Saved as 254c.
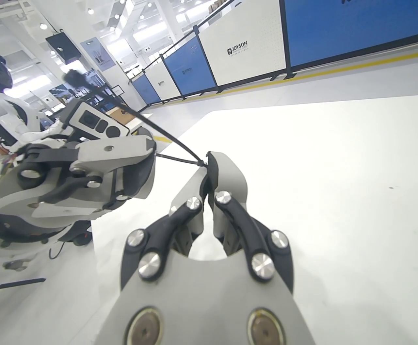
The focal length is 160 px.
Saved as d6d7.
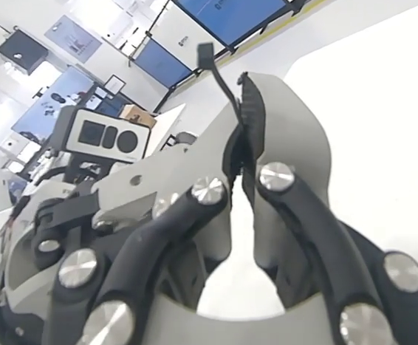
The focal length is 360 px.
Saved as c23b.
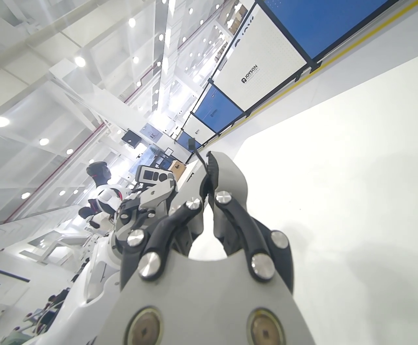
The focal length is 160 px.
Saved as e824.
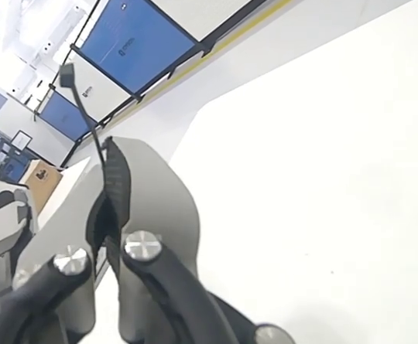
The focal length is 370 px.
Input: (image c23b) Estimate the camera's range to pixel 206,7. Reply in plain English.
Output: It's roughly 5.31 m from the lens.
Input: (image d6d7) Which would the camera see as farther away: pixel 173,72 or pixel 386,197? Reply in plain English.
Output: Pixel 173,72, I'd say.
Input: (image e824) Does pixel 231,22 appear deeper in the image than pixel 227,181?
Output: yes
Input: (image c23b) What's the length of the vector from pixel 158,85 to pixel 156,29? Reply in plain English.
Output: 1.76 m
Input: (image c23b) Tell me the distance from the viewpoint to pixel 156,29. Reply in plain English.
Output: Close to 5.04 m.
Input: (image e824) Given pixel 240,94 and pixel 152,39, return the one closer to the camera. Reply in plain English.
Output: That's pixel 240,94.
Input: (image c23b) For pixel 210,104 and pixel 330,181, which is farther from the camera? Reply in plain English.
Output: That's pixel 210,104.
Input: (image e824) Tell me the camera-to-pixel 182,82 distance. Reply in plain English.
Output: That's 3.13 m.
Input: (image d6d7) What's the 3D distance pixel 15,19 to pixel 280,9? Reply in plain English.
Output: It's about 3.93 m.
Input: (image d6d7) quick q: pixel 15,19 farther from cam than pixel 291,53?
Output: yes
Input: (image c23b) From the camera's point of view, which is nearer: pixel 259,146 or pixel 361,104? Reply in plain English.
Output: Looks like pixel 361,104.
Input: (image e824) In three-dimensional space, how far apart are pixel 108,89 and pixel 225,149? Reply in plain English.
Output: Somewhere around 3.81 m.
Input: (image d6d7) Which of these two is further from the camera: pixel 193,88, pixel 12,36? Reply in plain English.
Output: That's pixel 12,36.
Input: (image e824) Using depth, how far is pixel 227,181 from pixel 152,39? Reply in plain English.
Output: Roughly 3.11 m.
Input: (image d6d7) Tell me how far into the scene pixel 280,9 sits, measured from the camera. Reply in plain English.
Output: About 2.96 m from the camera.
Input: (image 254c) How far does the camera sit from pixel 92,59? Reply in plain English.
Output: Looks like 3.83 m.
